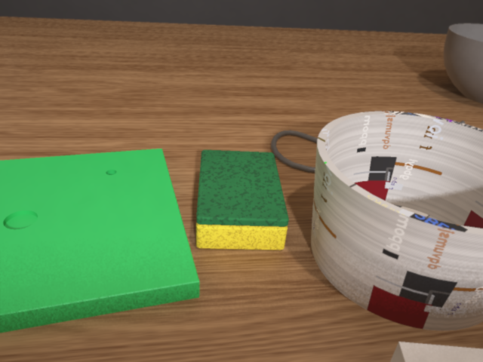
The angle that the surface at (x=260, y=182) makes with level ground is 0 deg.
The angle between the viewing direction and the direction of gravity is 58 deg.
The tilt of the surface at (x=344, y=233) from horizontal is 84 deg.
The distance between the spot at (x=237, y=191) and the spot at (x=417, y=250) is 0.12 meters.
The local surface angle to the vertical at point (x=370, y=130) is 6 deg.
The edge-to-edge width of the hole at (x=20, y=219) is 0.02 meters.
